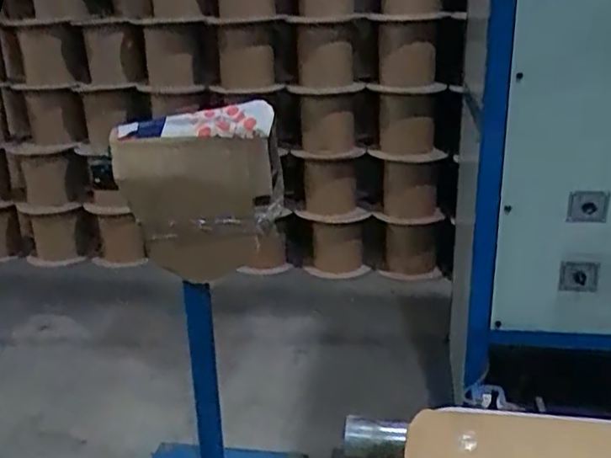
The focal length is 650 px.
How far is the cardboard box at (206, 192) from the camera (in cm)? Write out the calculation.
Edges: (185, 113), (215, 279)
Real size ≈ 39.1 cm
Apparent size = √((215 - 185)² + (279 - 113)²) = 169 px
Depth = focal length · real size / apparent size = 650 · 39.1 / 169 = 150.4 cm
